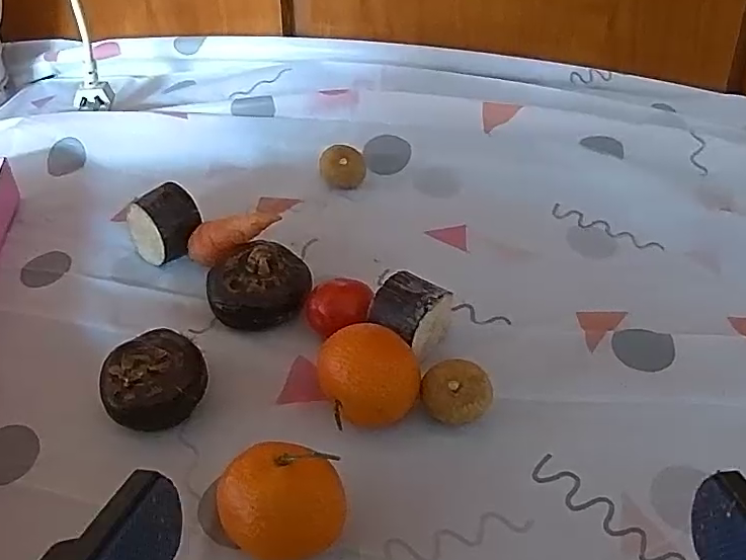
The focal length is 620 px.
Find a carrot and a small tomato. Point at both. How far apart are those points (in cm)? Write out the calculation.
Carrot: pixel (236, 233), depth ≈ 26.7 cm
Small tomato: pixel (337, 305), depth ≈ 24.8 cm
Difference in the image plane ≈ 5.9 cm
Depth difference = 26.7 - 24.8 = 1.9 cm
Total distance = √(difference in the image plane² + depth difference²) = √(5.9² + 1.9²) = 6.2 cm
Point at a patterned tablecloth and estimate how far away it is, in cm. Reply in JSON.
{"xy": [651, 393], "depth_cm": 24.2}
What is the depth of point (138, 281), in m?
0.273
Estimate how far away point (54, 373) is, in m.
0.224
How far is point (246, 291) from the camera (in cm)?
24.8
